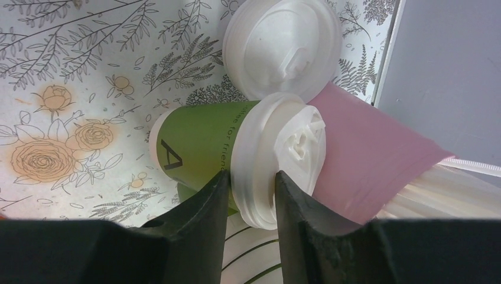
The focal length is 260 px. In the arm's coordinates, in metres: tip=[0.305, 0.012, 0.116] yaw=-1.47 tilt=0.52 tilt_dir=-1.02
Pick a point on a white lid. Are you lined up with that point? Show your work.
White lid: pixel (282, 35)
Where the gripper would land: (251, 176)
Error right in the image: about 0.066 m
Error up in the image: about 0.054 m
Image right, in the arm's axes = (cos(yaw), sin(yaw)) = (cos(-1.47), sin(-1.47)) = (0.101, -0.995)
Image up, in the arm's axes = (-sin(yaw), cos(yaw)) = (0.995, 0.101)
Move = error right * image right + error up * image up = 0.066 * (0.101, -0.995) + 0.054 * (0.995, 0.101) = (0.060, -0.060) m
Goal = tip + move = (0.305, 0.012) + (0.060, -0.060) = (0.365, -0.048) m
Length of the move = sqrt(0.060^2 + (-0.060)^2) = 0.085 m
Lined up (within 0.02 m)? 0.085 >= 0.02, so no
